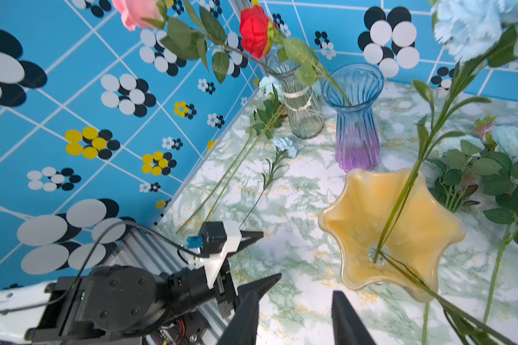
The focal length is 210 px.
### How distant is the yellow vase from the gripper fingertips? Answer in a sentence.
Right now, the yellow vase is 8.9 inches from the gripper tips.

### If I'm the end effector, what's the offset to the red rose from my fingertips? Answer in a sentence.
The hand-frame displacement from the fingertips to the red rose is 2.6 inches to the left, 6.5 inches up and 15.1 inches forward.

